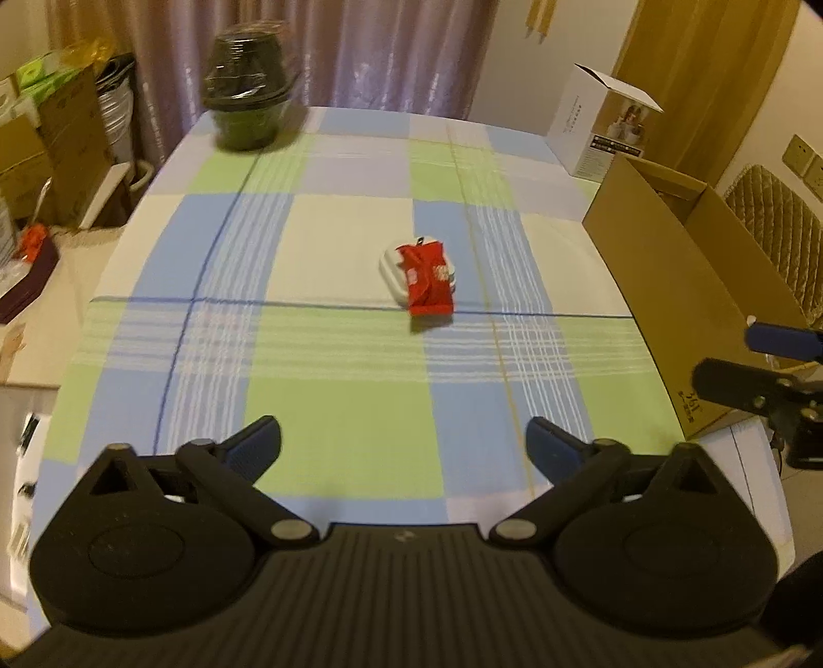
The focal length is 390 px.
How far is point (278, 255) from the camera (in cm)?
37.2
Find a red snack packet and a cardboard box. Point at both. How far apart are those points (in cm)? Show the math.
Red snack packet: pixel (424, 263), depth ≈ 32.4 cm
Cardboard box: pixel (604, 116), depth ≈ 48.6 cm
Gap in the image plane ≈ 41.5 cm
Depth gap = 48.6 - 32.4 = 16.2 cm
Distance = √(gap in the image plane² + depth gap²) = √(41.5² + 16.2²) = 44.5 cm
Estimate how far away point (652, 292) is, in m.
0.37
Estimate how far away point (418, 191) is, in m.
0.47
